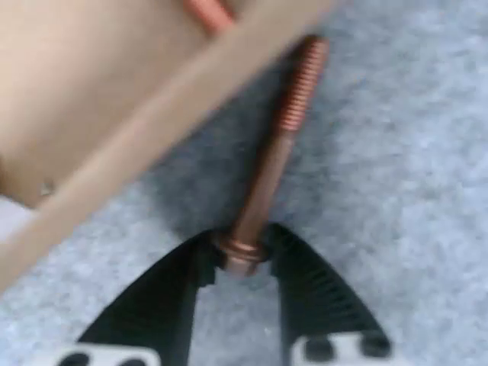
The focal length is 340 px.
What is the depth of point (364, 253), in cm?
12.1
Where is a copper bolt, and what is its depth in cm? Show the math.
Location: (242, 249)
Endpoints: (234, 272), (308, 37)
Size in pixels = √((308 - 234)² + (272 - 37)²) = 246 px
Actual size ≈ 7.2 cm
Depth = focal length × actual size / size in pixels = 340 × 7.2 / 246 = 10.0 cm
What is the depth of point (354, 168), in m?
0.112
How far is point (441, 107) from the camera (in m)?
0.107
